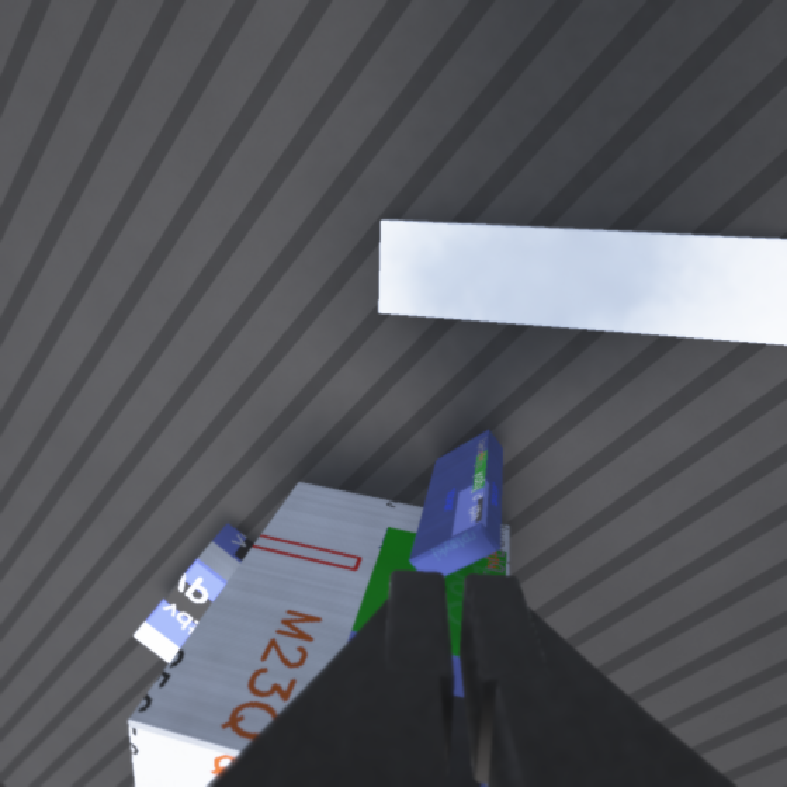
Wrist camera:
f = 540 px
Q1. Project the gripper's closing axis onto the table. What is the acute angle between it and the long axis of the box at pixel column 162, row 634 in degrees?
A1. 53 deg

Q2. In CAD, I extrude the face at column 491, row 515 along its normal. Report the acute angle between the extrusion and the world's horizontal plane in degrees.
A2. 0 deg

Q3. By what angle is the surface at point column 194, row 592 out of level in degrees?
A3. 0 deg

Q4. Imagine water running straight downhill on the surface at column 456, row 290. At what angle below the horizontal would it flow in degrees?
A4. 0 deg

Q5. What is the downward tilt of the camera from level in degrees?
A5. 66 deg

